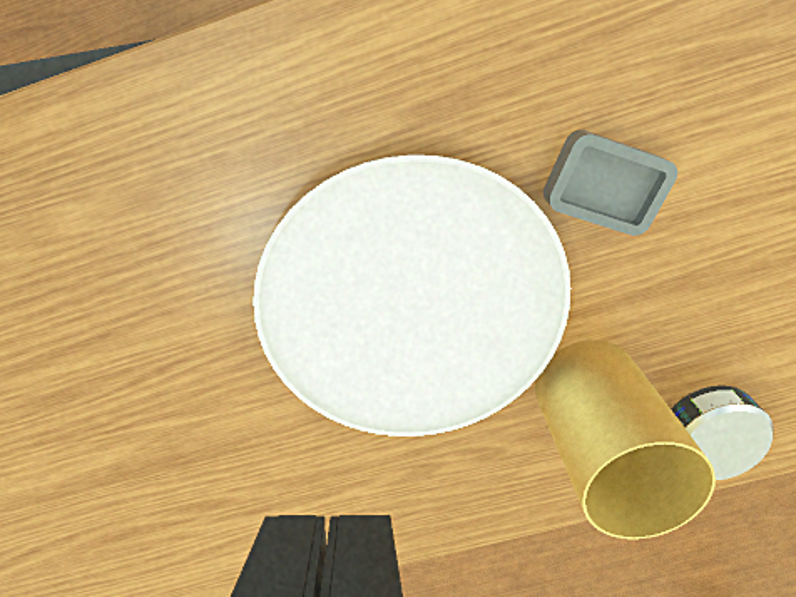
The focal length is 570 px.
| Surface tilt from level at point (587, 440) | 90° |
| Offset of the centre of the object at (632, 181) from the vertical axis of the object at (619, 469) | 18.0cm |
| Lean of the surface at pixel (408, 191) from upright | 90° |
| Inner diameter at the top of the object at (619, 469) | 8.5cm |
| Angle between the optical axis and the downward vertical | 27° |
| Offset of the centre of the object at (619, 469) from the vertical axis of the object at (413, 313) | 17.4cm |
